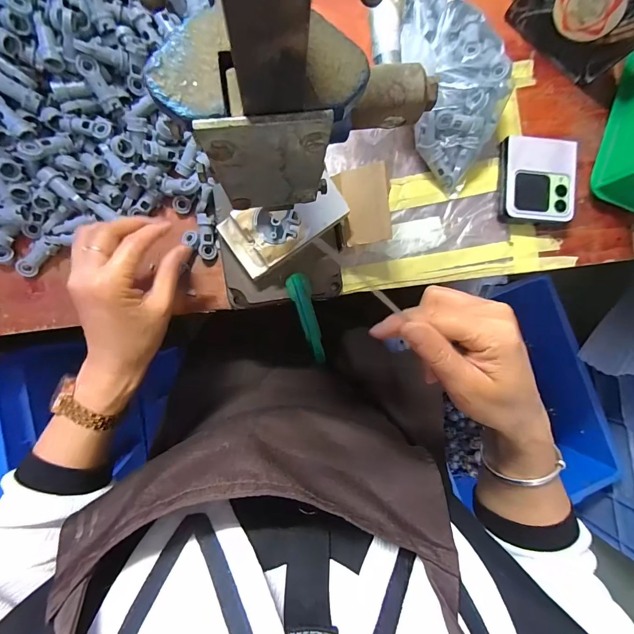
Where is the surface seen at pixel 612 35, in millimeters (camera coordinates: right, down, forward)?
(301, -287, 352)

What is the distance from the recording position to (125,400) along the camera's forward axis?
0.29m

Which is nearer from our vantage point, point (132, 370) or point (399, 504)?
point (399, 504)

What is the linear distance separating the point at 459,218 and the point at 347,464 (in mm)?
288

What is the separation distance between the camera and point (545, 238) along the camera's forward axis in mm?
397

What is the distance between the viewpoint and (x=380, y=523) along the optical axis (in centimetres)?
19.1

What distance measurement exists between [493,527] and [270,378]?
0.27 m

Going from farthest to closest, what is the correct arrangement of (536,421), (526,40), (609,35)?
(526,40)
(609,35)
(536,421)

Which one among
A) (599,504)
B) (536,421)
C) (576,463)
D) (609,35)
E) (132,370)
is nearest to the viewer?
(536,421)

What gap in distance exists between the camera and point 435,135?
352 mm

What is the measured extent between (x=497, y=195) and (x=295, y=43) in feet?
1.19

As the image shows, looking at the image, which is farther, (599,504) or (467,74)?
(599,504)

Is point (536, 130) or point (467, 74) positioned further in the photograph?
point (536, 130)

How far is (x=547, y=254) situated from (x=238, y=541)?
0.42m

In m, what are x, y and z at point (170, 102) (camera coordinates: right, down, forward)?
(-0.052, -0.077, 0.124)

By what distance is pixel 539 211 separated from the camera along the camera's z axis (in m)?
0.38

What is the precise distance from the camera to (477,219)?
38.2 centimetres

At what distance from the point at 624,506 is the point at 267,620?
4.104ft

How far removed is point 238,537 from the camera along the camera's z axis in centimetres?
19.0

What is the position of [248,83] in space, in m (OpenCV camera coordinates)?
(-0.022, -0.074, 0.110)

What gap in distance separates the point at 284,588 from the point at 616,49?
560mm

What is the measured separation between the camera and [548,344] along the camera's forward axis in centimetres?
90.0

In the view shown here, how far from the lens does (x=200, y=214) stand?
341mm
